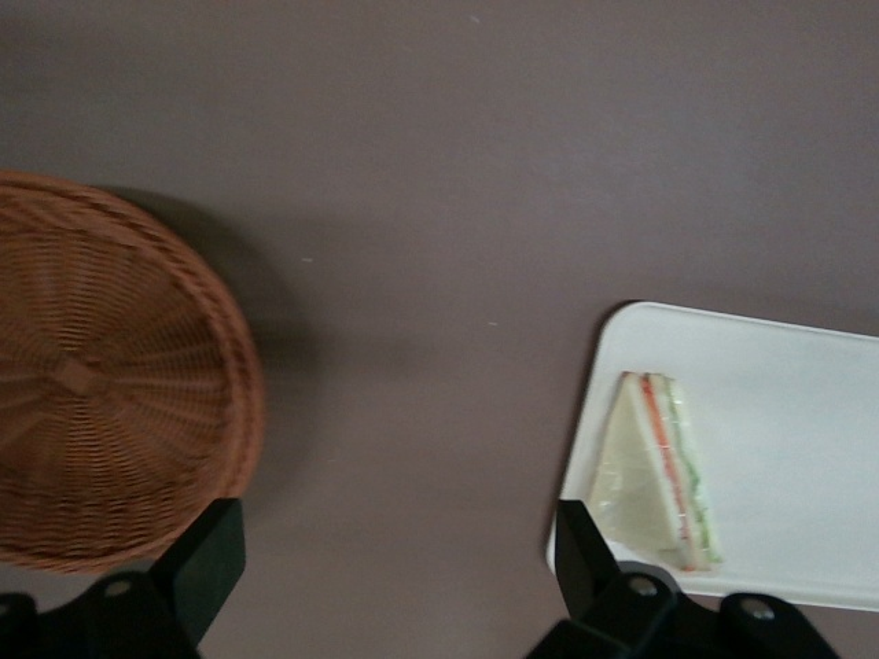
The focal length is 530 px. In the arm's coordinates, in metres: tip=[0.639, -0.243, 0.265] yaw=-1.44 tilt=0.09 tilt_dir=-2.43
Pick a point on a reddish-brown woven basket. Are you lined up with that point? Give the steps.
Reddish-brown woven basket: at (111, 398)
Spot straight below the gripper: (408, 323)
Gap right in the picture: about -0.229 m
Gap up in the picture: about -0.051 m
Picture right, in the arm's axes = (cos(yaw), sin(yaw)) = (cos(-1.44), sin(-1.44)) = (0.130, -0.991)
Picture up, in the arm's axes = (-sin(yaw), cos(yaw)) = (0.991, 0.130)
Move = gap right * picture right + gap up * picture up = -0.229 * (0.130, -0.991) + (-0.051) * (0.991, 0.130) = (-0.080, 0.220) m
Goal = tip + move = (0.639, -0.243) + (-0.080, 0.220) = (0.559, -0.023) m
Length of the move = sqrt((-0.080)^2 + 0.220^2) = 0.234 m
Lined up (within 0.02 m)? 0.234 >= 0.02, so no
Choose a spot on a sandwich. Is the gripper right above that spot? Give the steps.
Sandwich: at (659, 468)
Spot straight below the gripper: (408, 323)
Gap right in the picture: about 0.192 m
Gap up in the picture: about -0.110 m
Picture right, in the arm's axes = (cos(yaw), sin(yaw)) = (cos(-1.44), sin(-1.44)) = (0.130, -0.991)
Picture up, in the arm's axes = (-sin(yaw), cos(yaw)) = (0.991, 0.130)
Move = gap right * picture right + gap up * picture up = 0.192 * (0.130, -0.991) + (-0.110) * (0.991, 0.130) = (-0.084, -0.205) m
Goal = tip + move = (0.639, -0.243) + (-0.084, -0.205) = (0.555, -0.448) m
Length of the move = sqrt((-0.084)^2 + (-0.205)^2) = 0.222 m
Lined up (within 0.02 m)? 0.222 >= 0.02, so no
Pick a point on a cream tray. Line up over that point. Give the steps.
Cream tray: at (790, 398)
Spot straight below the gripper: (408, 323)
Gap right in the picture: about 0.325 m
Gap up in the picture: about -0.074 m
Picture right, in the arm's axes = (cos(yaw), sin(yaw)) = (cos(-1.44), sin(-1.44)) = (0.130, -0.991)
Picture up, in the arm's axes = (-sin(yaw), cos(yaw)) = (0.991, 0.130)
Move = gap right * picture right + gap up * picture up = 0.325 * (0.130, -0.991) + (-0.074) * (0.991, 0.130) = (-0.031, -0.332) m
Goal = tip + move = (0.639, -0.243) + (-0.031, -0.332) = (0.608, -0.575) m
Length of the move = sqrt((-0.031)^2 + (-0.332)^2) = 0.333 m
Lined up to begin with (within 0.02 m)? 0.333 >= 0.02, so no
